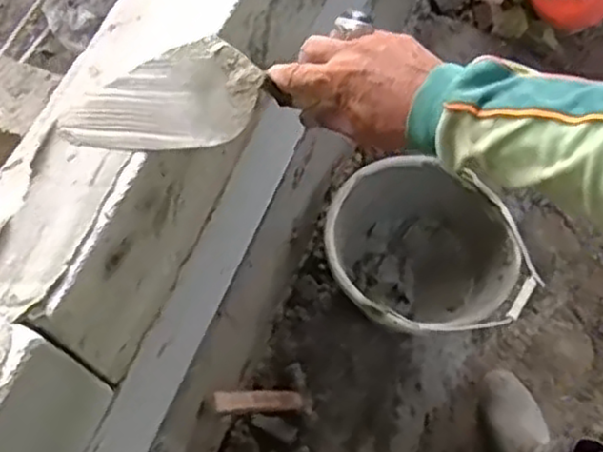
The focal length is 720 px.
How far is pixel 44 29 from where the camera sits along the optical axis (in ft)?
4.972

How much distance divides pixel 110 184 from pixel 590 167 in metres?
0.332

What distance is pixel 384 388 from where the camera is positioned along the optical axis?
1.233 m

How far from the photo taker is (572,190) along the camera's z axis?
451 millimetres

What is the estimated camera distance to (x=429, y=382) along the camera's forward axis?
1240 mm

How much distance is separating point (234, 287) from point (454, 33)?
2.596ft

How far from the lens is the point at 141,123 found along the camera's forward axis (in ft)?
1.784

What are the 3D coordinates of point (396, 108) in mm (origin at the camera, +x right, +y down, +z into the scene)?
(68, -84, 514)

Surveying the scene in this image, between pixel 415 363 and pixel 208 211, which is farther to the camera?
pixel 415 363

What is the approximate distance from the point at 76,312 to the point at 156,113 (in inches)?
6.38

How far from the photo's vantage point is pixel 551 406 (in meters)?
1.307

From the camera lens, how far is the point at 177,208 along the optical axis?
0.643 metres

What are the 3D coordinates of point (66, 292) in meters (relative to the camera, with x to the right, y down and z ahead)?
(-0.167, 0.047, 0.504)

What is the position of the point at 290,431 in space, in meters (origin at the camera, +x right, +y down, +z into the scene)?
(-0.019, 0.344, 1.198)

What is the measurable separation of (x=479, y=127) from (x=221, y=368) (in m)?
0.624

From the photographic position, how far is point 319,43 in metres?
0.557

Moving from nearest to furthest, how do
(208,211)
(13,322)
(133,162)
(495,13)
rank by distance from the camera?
(13,322) < (133,162) < (208,211) < (495,13)

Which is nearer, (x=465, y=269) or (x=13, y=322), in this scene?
(x=13, y=322)

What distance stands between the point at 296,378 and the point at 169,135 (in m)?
0.773

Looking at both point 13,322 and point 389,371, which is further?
point 389,371

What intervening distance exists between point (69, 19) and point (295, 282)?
0.765 metres

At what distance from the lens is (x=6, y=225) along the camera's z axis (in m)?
0.519

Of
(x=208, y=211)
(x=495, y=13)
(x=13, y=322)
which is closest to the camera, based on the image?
(x=13, y=322)
